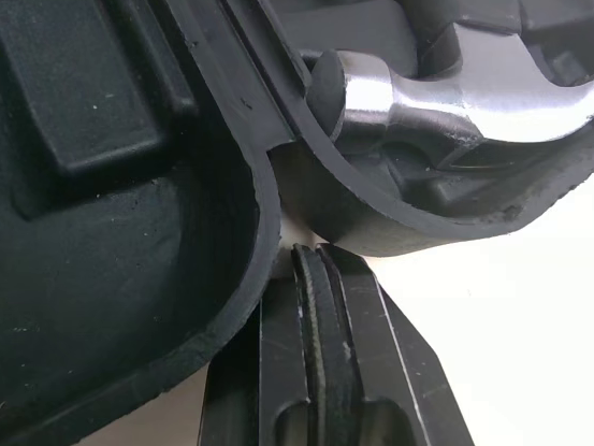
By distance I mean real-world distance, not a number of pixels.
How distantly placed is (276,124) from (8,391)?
67 millimetres

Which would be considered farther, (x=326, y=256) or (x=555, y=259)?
(x=555, y=259)

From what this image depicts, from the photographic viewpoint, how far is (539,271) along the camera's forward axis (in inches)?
4.89

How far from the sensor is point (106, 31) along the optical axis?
81mm

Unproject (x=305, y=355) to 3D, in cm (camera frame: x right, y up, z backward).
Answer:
(0.1, -1.9, -6.2)

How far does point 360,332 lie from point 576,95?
0.273 feet

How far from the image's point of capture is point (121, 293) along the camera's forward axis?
7.9cm

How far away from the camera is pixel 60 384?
0.239 feet

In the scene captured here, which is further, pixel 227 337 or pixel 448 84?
pixel 448 84

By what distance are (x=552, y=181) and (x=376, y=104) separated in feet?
0.138

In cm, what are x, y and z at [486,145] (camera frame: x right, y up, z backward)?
(4.1, 1.7, -9.1)

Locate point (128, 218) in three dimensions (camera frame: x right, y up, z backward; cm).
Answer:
(-3.4, 0.1, -8.3)

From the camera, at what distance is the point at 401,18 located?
11.0cm

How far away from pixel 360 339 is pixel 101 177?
0.055 metres

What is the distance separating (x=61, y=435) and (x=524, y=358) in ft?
0.357

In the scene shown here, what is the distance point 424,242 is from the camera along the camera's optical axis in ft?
0.272

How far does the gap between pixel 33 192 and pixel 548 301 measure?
133mm

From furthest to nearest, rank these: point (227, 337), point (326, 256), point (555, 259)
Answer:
1. point (555, 259)
2. point (326, 256)
3. point (227, 337)

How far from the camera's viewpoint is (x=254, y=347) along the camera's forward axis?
0.063 metres

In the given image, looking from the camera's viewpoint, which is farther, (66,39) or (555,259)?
(555,259)

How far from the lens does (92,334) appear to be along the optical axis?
0.076 m

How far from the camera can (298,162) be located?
0.264 ft

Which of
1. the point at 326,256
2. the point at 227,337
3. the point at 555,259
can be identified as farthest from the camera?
the point at 555,259
